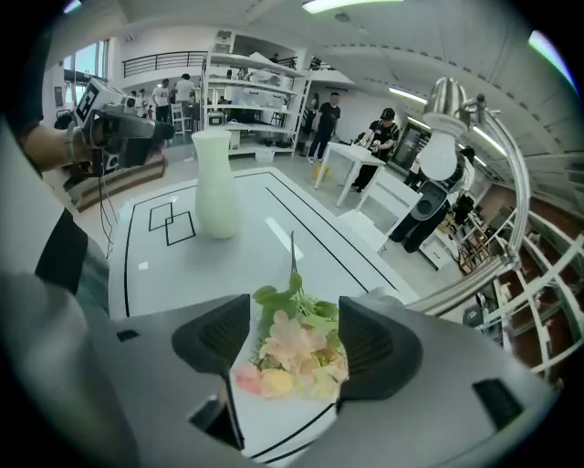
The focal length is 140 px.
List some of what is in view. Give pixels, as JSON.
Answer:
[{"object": "flowers", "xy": [293, 352]}]

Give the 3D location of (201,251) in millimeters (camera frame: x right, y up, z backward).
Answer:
(-189, -43, -253)

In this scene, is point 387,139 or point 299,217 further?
point 387,139

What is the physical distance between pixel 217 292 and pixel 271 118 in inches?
242.10

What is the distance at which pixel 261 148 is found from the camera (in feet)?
8.372

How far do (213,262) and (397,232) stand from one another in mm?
2208

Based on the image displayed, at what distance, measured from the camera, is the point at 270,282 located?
9.62 inches

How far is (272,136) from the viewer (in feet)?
10.379

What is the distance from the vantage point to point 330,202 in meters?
2.088

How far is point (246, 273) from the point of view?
0.807 ft

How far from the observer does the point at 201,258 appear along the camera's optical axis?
0.244 m

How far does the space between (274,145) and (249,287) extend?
3.543 meters

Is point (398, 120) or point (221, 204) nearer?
point (221, 204)

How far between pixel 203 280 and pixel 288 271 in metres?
0.163

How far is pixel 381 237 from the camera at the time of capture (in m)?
1.015

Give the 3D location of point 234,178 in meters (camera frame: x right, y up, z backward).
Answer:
(-0.213, 0.194, -0.470)

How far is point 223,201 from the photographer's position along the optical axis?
0.732ft
